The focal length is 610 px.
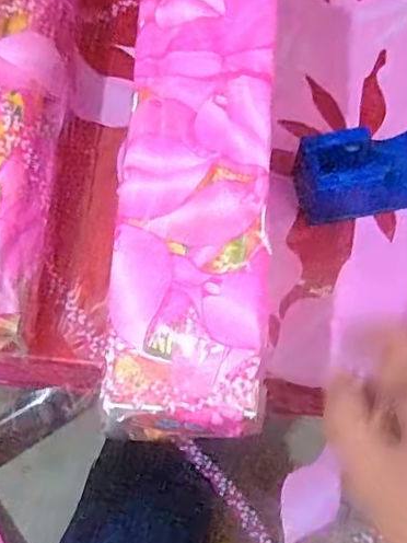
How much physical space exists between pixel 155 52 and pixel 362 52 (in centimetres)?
23.6

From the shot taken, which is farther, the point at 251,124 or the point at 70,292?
the point at 70,292

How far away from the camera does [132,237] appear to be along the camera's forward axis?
1.137 ft

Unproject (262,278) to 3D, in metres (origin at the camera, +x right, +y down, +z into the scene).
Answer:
(0.032, 0.004, 0.345)

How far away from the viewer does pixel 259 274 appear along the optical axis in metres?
0.35

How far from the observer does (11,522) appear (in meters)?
0.85

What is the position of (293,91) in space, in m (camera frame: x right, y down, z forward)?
(0.075, -0.149, 0.530)

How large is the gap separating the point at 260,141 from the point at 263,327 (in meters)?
0.11

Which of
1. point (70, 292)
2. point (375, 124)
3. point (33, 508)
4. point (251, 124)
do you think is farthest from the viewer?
point (33, 508)

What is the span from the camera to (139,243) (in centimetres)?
34.5

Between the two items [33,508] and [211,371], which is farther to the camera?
[33,508]

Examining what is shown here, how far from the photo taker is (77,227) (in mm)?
472

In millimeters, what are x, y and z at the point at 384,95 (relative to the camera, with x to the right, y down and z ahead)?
(149, -144, 527)

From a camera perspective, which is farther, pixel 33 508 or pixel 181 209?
pixel 33 508

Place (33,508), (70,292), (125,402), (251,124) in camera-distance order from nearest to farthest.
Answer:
(125,402) < (251,124) < (70,292) < (33,508)

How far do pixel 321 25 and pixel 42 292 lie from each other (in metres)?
0.34

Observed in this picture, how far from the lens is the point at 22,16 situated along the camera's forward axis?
0.48 metres

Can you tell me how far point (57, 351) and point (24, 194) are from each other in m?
0.11

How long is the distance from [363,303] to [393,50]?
0.792 feet

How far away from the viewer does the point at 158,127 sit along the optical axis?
1.225 feet

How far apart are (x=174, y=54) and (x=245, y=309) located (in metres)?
0.17

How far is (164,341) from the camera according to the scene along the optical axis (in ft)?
1.09

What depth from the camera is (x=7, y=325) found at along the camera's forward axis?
39.3cm
